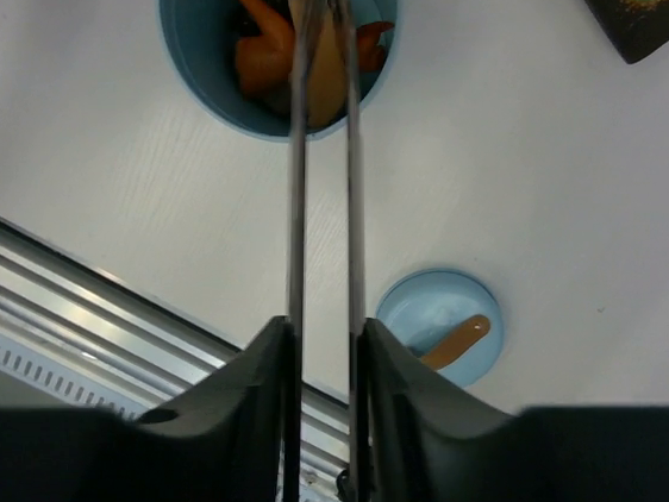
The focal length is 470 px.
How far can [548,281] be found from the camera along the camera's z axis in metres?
0.386

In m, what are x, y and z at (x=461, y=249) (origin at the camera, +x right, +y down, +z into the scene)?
(0.104, -0.001, 0.382)

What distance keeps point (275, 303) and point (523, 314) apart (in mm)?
213

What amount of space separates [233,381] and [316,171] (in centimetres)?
29.1

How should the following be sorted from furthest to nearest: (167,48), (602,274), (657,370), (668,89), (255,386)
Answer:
(657,370) → (602,274) → (668,89) → (167,48) → (255,386)

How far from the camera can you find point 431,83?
34.4cm

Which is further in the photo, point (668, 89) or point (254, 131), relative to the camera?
point (668, 89)

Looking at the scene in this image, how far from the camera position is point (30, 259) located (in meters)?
0.407

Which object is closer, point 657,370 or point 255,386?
point 255,386

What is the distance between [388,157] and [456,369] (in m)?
0.182

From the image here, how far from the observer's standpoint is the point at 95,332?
42.8 cm

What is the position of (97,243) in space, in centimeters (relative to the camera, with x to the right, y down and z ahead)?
(-20.5, -0.7, 39.9)

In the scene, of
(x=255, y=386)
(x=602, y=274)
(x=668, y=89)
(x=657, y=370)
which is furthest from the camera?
(x=657, y=370)

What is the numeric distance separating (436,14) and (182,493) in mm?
351

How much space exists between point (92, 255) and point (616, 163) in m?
0.433

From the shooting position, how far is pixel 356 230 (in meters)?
0.376

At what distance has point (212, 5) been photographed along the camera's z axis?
10.03 inches

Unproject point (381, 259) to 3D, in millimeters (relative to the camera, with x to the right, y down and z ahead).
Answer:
(39, 8, 389)

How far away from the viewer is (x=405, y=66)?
34.1 centimetres

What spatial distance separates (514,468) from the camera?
0.115ft

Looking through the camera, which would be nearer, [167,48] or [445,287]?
[167,48]

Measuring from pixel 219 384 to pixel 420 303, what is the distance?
30.2 cm

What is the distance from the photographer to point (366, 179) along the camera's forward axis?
1.209 feet
